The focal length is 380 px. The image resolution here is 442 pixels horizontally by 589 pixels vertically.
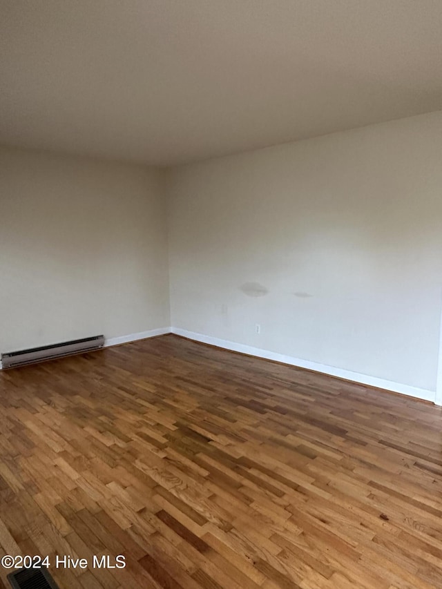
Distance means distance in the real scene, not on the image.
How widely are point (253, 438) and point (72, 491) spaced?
123 cm

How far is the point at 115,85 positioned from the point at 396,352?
3143mm

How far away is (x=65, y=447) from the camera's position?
106 inches

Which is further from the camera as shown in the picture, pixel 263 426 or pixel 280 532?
pixel 263 426

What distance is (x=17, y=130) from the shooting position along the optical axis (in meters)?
3.50

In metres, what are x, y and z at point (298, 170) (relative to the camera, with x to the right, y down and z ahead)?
(0.81, -1.31, 4.05)

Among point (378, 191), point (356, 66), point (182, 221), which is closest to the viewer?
point (356, 66)

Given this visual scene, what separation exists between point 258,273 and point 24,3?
338 centimetres

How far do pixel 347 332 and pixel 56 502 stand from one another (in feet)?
9.48

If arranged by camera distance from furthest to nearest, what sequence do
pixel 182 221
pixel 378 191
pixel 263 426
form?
pixel 182 221 → pixel 378 191 → pixel 263 426

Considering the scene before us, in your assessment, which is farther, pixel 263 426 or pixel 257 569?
pixel 263 426

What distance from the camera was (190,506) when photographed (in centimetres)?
207

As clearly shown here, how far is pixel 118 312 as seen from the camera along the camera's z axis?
531cm

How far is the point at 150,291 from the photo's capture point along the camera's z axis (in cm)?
564

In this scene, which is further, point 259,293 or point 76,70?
point 259,293

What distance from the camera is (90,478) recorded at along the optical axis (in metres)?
2.32

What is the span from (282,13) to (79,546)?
8.51 feet

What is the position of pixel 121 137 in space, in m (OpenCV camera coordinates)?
(-0.96, -1.53, 3.73)

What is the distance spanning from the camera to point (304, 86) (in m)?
2.54

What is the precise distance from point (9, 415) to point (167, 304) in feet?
9.70

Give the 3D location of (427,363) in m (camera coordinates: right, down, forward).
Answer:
(1.80, 0.60, 3.35)

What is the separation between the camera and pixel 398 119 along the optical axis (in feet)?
10.8

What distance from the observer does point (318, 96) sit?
8.91 feet
